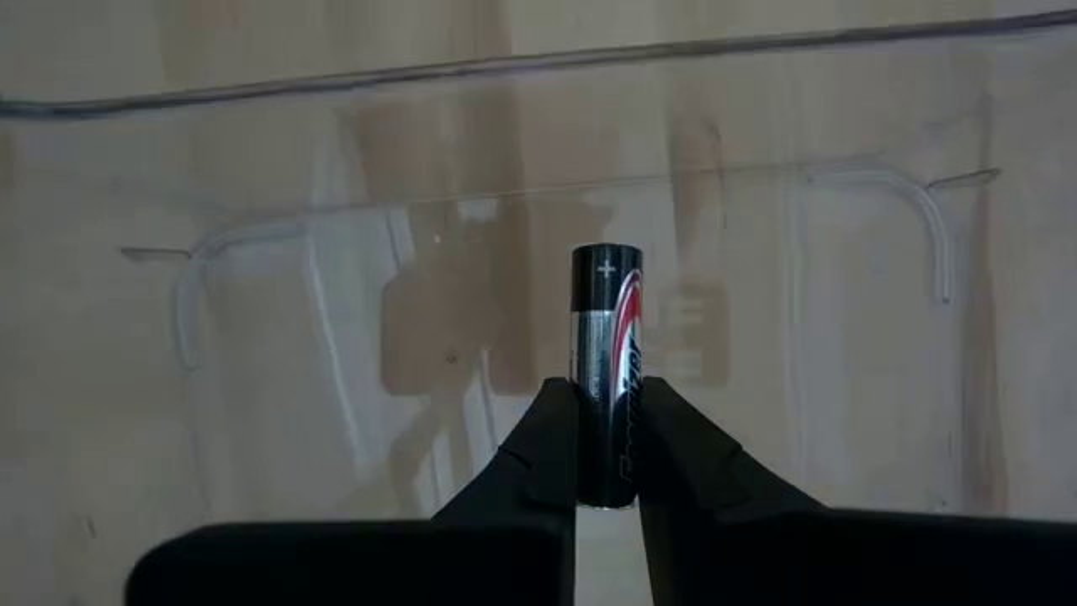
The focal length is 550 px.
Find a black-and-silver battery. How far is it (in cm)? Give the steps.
Pixel: (608, 271)
Edge pixels: (606, 244), (606, 507)
Apparent span = 507 − 244 = 263 px
True span ≈ 4.5 cm
Distance from the camera = focal length × true span / apparent span = 550 × 4.5 / 263 = 9.4 cm
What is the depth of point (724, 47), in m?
0.152
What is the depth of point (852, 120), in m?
0.154
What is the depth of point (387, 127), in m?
0.154
